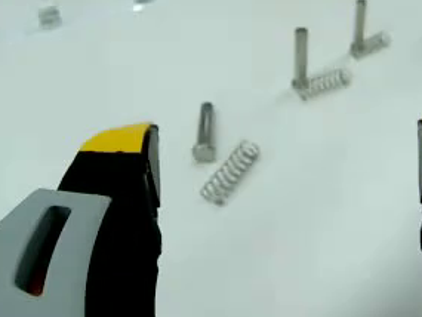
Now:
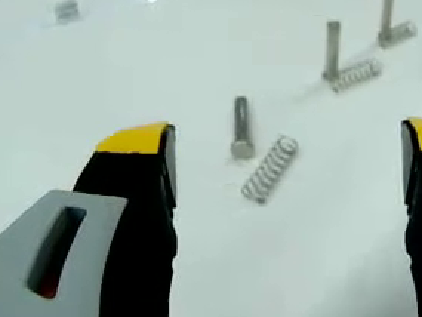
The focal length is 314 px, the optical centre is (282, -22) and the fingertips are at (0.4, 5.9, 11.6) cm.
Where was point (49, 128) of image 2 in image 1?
[28, 129]
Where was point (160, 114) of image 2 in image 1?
[139, 115]
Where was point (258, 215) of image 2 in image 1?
[223, 216]
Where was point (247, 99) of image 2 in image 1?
[213, 105]
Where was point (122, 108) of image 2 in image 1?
[97, 111]
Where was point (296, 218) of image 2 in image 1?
[256, 220]
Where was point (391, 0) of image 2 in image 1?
[364, 11]
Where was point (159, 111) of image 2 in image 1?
[134, 112]
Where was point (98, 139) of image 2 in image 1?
[82, 140]
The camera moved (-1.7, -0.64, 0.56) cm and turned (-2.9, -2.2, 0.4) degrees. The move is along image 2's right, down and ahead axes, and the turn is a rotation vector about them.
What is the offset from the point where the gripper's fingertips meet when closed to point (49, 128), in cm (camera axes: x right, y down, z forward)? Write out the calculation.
In image 1: (28, 129)
Lens distortion: too large to triangulate
Depth ~ 19.4 cm
Right of the camera ~ -20.2 cm
Down from the camera ~ 13.0 cm
From the fingertips = (right, down, depth) - fingertips = (-20.2, 13.0, 19.4) - (0.4, 5.9, 11.6) = (-20.6, 7.1, 7.8) cm
Is that point where the fingertips would close? no
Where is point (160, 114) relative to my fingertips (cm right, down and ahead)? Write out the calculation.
In image 1: (139, 115)
Lens distortion: too large to triangulate
Depth ~ 23.0 cm
Right of the camera ~ -10.1 cm
Down from the camera ~ 11.4 cm
From the fingertips = (right, down, depth) - fingertips = (-10.1, 11.4, 23.0) - (0.4, 5.9, 11.6) = (-10.5, 5.5, 11.4) cm
Is that point where the fingertips would close? no
